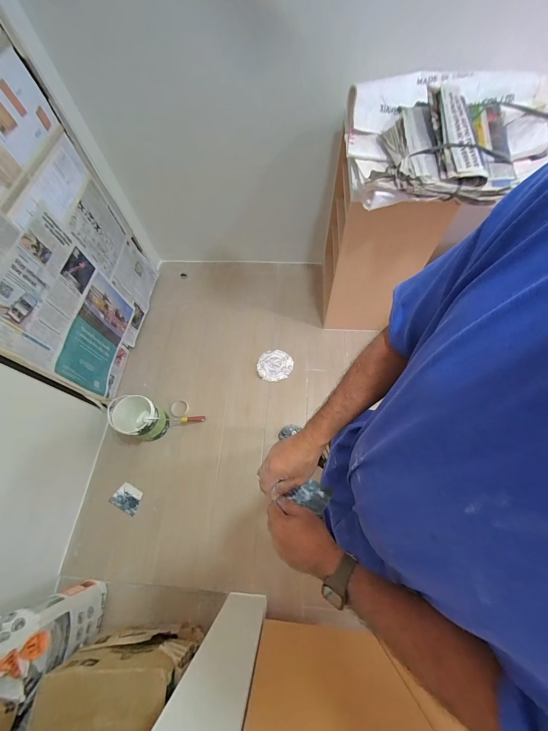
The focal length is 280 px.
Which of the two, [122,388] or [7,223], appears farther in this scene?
[122,388]

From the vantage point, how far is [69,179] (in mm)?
1096

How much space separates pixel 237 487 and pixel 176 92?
1.314 meters

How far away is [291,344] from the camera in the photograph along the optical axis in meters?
1.624

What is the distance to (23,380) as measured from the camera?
0.974 meters

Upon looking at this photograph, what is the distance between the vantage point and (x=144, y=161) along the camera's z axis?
102.5 centimetres

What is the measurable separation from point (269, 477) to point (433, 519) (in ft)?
0.786

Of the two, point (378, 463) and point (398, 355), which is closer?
point (378, 463)

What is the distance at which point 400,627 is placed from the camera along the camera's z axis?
11.51 inches

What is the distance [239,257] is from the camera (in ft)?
5.982

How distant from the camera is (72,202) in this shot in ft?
3.672

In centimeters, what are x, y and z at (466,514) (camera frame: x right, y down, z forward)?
(13.9, 10.7, 19.9)

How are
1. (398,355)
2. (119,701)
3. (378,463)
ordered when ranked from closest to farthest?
(378,463) → (398,355) → (119,701)

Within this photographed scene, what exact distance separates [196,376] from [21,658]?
1.094m

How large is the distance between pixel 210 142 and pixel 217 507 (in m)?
1.365

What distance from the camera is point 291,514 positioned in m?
0.413

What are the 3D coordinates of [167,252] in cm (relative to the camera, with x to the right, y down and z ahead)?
(-66.2, -70.3, 171.0)

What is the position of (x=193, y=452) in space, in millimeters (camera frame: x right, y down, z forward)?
(-381, 408, 1301)

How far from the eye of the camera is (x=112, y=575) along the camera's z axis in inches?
45.36

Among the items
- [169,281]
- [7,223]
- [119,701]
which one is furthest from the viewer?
[169,281]

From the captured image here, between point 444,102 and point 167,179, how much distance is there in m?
1.002

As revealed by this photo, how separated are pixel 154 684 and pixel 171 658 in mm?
87

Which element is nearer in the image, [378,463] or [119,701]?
[378,463]
